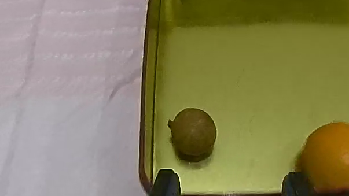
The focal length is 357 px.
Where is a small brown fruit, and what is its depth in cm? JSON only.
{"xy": [194, 134], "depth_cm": 18.7}
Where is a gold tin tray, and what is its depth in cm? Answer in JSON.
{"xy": [150, 67], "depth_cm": 18.5}
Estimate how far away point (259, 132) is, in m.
0.211
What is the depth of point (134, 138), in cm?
20.3
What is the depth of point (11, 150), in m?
0.191
